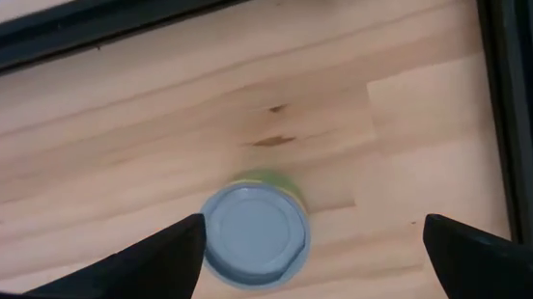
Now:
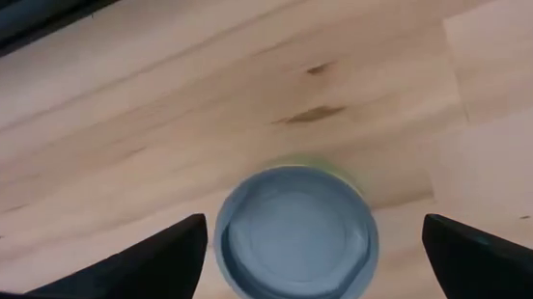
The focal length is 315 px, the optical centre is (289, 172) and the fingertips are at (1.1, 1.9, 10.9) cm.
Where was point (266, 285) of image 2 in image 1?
[230, 264]
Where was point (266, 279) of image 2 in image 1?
[230, 260]
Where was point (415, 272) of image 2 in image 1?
[338, 259]
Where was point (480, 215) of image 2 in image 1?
[386, 220]
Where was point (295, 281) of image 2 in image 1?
[251, 262]
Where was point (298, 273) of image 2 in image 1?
[253, 257]
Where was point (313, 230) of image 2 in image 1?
[267, 226]
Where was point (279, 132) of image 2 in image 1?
[246, 152]
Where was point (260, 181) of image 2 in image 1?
[229, 192]
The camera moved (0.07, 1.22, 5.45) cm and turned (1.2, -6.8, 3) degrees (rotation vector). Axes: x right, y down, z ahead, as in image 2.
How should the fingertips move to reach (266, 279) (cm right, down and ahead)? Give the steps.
Same point in image 1: (230, 260)
Lens distortion: small
With the camera's turn undone = (230, 260) rotated by (-1.2, 6.8, -3) degrees = (273, 268)
Disparity in y = 268 - 279 = -11 px
Pixels from centre = 268 - 172 = 96 px
Depth = (focal length * move down - pixels from centre * move ahead) / disparity = (315 * 1.22 - 96 * 5.45) / (-11) = (384.3 - 523.2) / (-11) = -138.9 / (-11) = 12.6 cm
Right of the camera = (x - centre x) * depth / focal length = (266 - 289) * 12.6 / 315 = -0.9 cm
Down from the camera = (y - centre y) * depth / focal length = (279 - 172) * 12.6 / 315 = 4.3 cm
From the fingertips = (right, down, depth) - fingertips = (-0.9, 4.3, 12.6) - (1.1, 1.9, 10.9) = (-2.0, 2.4, 1.7) cm
Between the fingers? no
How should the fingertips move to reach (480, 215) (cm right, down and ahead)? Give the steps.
Same point in image 1: (386, 220)
Lens distortion: small
With the camera's turn undone = (386, 220) rotated by (-1.2, 6.8, -3) degrees = (432, 223)
Disparity in x = 432 - 480 = -48 px
Pixels from centre = 432 - 289 = 143 px
Depth = (focal length * move right - pixels from centre * move ahead) / disparity = (315 * 0.07 - 143 * 5.45) / (-48) = (22.05 - 779.35) / (-48) = -757.3 / (-48) = 15.8 cm
Right of the camera = (x - centre x) * depth / focal length = (480 - 289) * 15.8 / 315 = 9.6 cm
Down from the camera = (y - centre y) * depth / focal length = (215 - 172) * 15.8 / 315 = 2.2 cm
From the fingertips = (right, down, depth) - fingertips = (9.6, 2.2, 15.8) - (1.1, 1.9, 10.9) = (8.5, 0.3, 4.9) cm
Between the fingers? no
